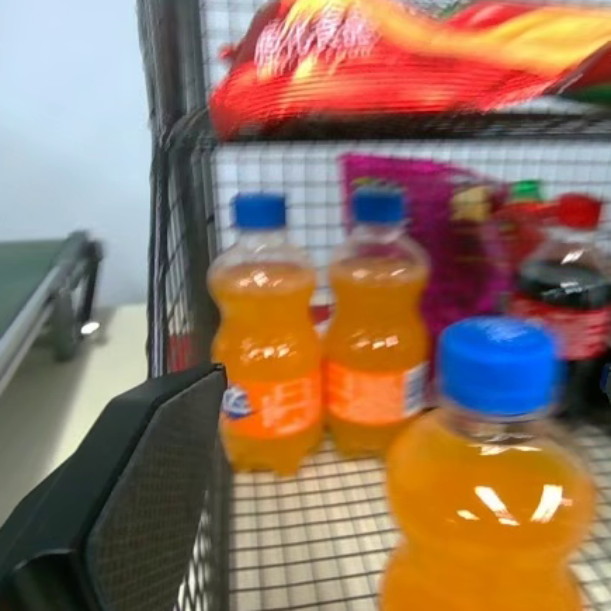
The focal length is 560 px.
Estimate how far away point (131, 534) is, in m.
0.064
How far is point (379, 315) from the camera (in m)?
0.323
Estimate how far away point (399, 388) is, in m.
0.335
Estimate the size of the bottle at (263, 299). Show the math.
Physical size ≈ 16.5 cm
Endpoints: (257, 195), (273, 469)
Size in the image = √((273 − 257)² + (469 − 195)²) = 274 px
